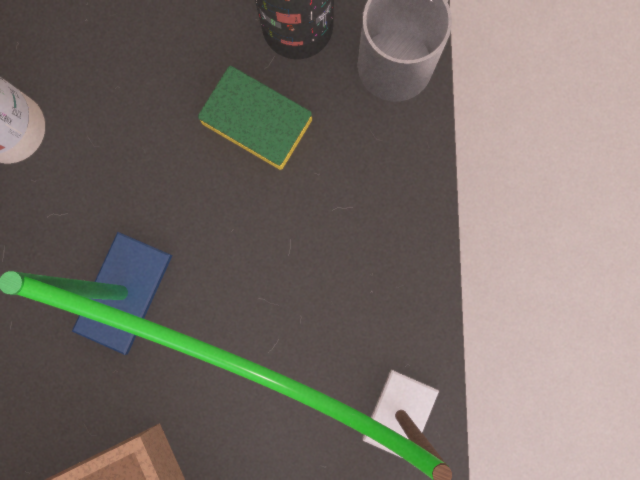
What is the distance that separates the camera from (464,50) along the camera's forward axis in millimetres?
1693

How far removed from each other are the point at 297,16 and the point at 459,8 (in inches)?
46.39

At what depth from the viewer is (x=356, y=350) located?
0.716 meters

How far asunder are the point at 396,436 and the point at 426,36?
0.419 meters

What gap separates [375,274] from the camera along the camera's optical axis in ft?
2.374

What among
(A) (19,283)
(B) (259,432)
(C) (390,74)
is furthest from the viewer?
(B) (259,432)

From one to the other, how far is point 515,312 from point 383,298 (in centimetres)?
99.3

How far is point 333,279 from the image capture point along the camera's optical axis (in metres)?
0.723

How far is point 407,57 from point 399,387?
1.114ft

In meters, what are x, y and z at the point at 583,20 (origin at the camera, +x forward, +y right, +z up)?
(1.698, 0.632, 0.526)

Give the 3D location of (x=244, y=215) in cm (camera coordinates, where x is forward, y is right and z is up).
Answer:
(73.1, -7.8, 2.5)

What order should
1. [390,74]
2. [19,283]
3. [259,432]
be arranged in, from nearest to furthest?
[19,283], [390,74], [259,432]

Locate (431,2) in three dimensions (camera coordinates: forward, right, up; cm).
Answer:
(65.6, 10.3, 22.0)

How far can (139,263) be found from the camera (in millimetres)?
712

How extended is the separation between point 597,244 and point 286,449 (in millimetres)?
1173

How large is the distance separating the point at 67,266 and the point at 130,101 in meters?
0.184

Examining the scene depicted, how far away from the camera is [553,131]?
5.483ft

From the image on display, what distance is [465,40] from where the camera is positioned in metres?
1.696

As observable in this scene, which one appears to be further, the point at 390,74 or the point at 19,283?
the point at 390,74

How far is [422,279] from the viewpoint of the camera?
0.722 meters

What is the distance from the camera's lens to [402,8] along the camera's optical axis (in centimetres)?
69.2

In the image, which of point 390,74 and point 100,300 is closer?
point 390,74
